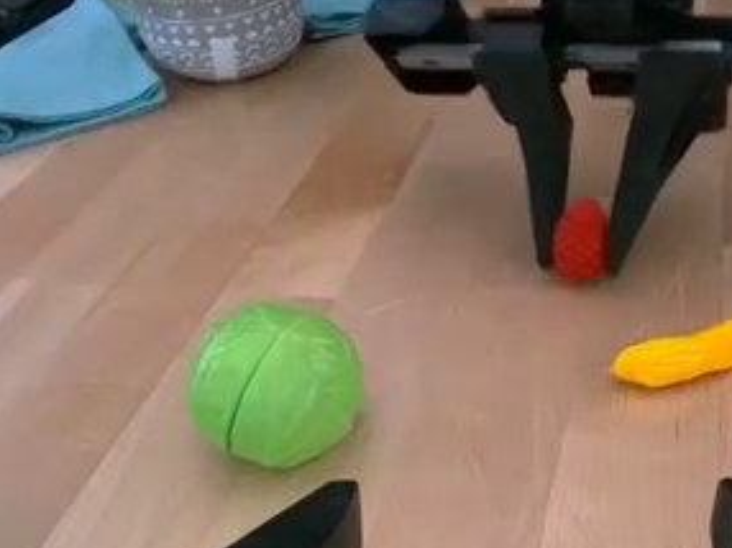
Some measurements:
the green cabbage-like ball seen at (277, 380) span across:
4.9 cm
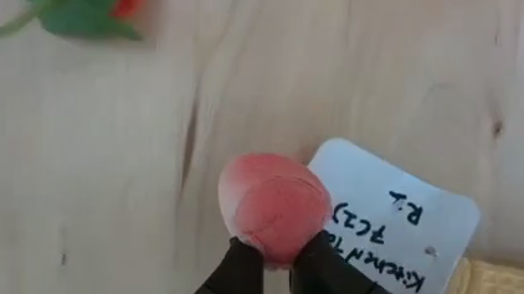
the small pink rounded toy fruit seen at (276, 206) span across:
2.7 cm
